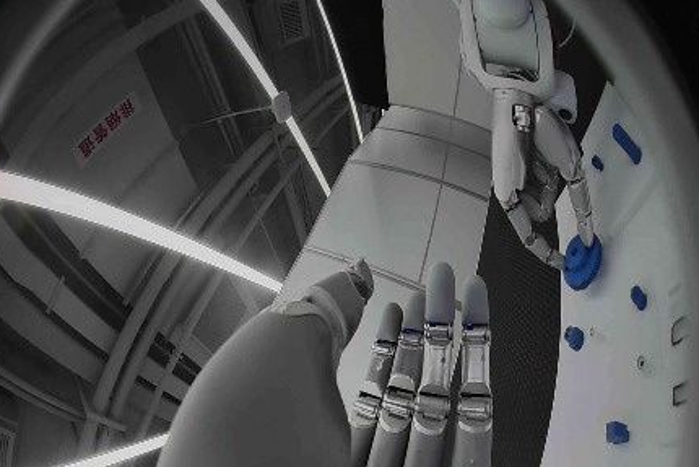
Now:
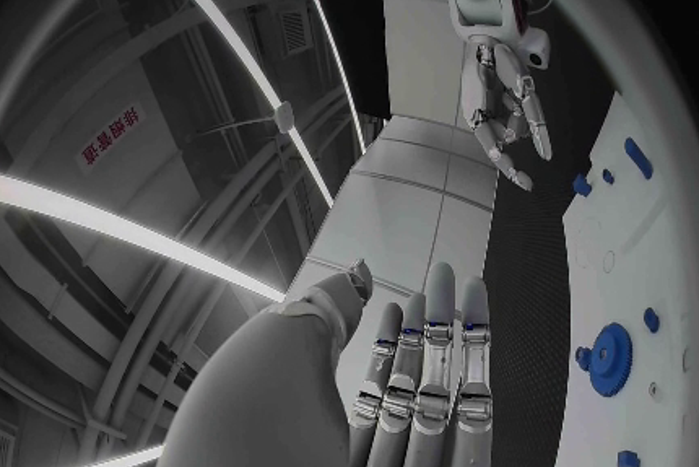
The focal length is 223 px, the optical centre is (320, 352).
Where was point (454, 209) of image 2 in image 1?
[452, 198]
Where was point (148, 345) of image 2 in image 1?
[146, 336]
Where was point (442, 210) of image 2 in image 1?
[440, 200]
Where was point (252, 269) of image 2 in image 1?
[250, 258]
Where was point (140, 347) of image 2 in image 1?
[138, 338]
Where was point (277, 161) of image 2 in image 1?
[274, 151]
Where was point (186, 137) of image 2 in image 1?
[182, 127]
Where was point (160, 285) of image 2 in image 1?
[157, 276]
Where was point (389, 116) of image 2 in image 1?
[387, 106]
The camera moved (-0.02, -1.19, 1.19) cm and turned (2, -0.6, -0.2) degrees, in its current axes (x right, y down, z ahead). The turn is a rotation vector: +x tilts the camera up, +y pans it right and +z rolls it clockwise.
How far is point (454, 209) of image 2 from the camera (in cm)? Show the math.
In image 1: (452, 198)
Lens distortion: too large to triangulate
Depth ~ 156.8 cm
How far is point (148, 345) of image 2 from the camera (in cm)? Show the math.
In image 1: (146, 336)
Lens distortion: too large to triangulate
Depth ~ 194.4 cm
